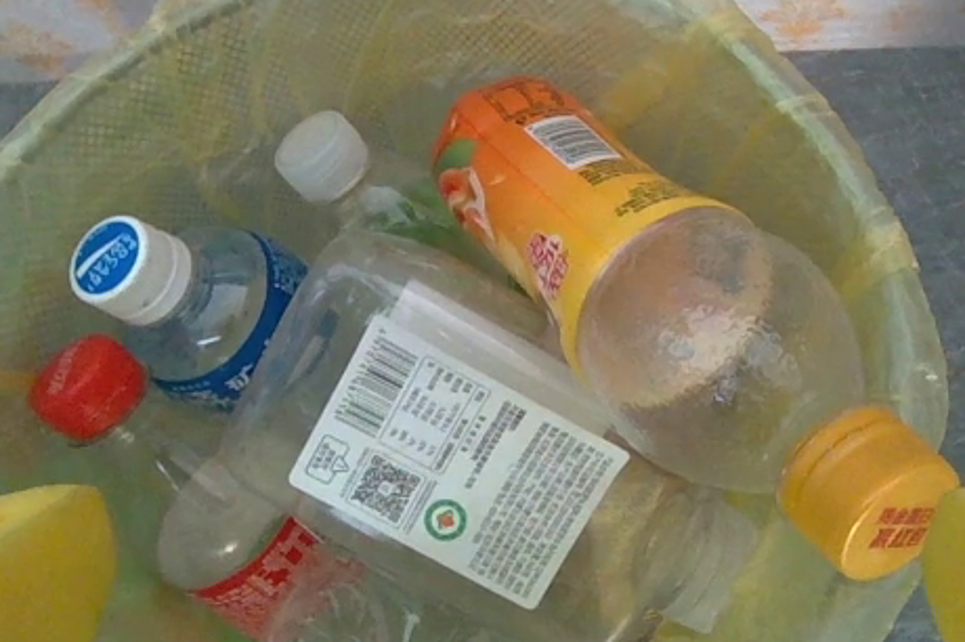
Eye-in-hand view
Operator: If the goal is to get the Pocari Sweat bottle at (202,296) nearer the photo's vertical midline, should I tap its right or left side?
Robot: left
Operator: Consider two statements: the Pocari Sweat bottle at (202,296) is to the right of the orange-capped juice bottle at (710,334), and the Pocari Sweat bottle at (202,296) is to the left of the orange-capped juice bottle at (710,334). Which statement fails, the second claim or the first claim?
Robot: the first claim
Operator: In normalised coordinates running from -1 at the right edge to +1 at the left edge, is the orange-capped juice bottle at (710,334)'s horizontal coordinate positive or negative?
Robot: negative
